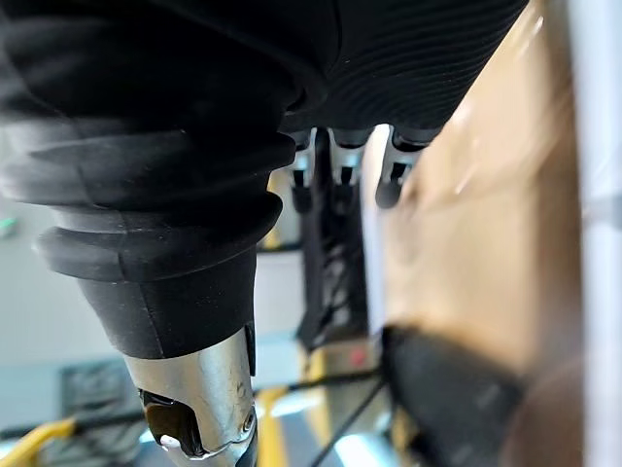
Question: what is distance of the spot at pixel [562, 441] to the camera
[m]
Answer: Somewhere near 0.22 m.

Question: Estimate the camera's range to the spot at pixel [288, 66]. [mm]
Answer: About 53 mm.

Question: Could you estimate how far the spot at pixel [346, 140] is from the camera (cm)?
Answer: Looks like 13 cm.

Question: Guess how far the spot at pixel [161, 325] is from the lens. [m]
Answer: It's 0.07 m away.

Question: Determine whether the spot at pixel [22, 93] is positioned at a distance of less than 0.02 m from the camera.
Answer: No.

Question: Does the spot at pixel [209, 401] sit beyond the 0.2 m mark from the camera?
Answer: No.

